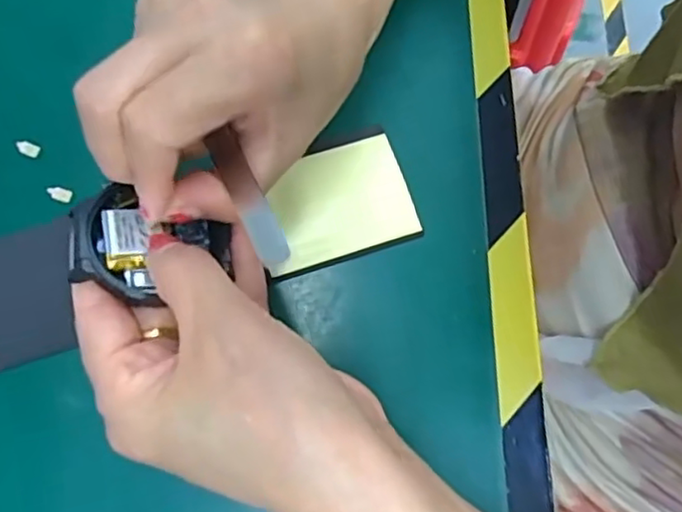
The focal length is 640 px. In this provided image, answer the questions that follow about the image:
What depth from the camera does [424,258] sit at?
0.937 ft

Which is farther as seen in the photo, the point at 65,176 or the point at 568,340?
the point at 568,340

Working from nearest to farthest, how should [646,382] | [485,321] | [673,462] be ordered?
[485,321]
[646,382]
[673,462]

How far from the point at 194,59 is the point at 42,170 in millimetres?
141

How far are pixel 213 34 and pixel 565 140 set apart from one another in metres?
0.29

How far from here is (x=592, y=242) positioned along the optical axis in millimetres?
376

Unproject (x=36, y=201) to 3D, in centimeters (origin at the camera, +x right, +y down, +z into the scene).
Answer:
(-13.7, -2.4, 28.8)

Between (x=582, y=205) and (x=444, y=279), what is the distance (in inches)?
5.70

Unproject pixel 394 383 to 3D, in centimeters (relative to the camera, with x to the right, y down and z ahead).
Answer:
(2.3, 5.4, 27.2)

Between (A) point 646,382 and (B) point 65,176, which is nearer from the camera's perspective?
(B) point 65,176

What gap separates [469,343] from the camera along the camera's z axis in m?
0.28

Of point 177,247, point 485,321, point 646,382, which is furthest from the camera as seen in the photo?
point 646,382

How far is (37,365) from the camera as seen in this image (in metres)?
0.27

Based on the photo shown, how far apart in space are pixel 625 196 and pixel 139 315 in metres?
0.28

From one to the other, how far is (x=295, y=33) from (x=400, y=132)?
113 millimetres

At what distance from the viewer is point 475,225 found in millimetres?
288

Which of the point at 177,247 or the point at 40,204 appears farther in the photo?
the point at 40,204

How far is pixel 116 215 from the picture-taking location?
0.22 meters

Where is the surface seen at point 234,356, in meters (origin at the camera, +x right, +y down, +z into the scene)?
(-0.030, 0.028, 0.181)

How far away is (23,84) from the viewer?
309 millimetres

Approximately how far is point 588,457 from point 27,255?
350mm

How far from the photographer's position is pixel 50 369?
0.27 metres

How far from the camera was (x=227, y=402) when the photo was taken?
177mm
